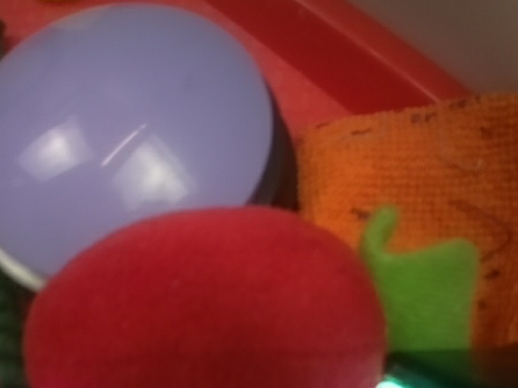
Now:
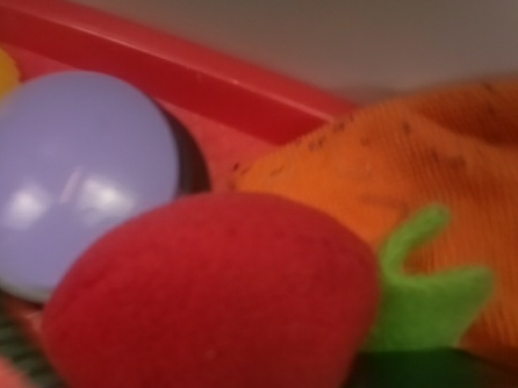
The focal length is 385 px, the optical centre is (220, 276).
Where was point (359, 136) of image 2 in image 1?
[480, 122]
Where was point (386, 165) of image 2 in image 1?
[502, 169]
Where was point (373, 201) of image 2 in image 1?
[470, 210]
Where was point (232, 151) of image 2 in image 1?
[311, 110]
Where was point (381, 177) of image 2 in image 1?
[491, 182]
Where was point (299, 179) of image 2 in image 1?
[386, 150]
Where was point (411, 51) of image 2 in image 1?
out of view
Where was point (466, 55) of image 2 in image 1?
out of view
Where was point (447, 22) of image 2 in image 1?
out of view
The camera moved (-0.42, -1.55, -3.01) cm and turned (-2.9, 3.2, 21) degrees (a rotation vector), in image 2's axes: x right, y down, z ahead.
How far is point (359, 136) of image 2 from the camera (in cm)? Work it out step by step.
In image 1: (480, 122)
Lens distortion: too large to triangulate
Estimated depth ≈ 11.4 cm
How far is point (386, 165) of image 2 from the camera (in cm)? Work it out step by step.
In image 1: (502, 169)
Lens distortion: too large to triangulate
Estimated depth ≈ 11.4 cm
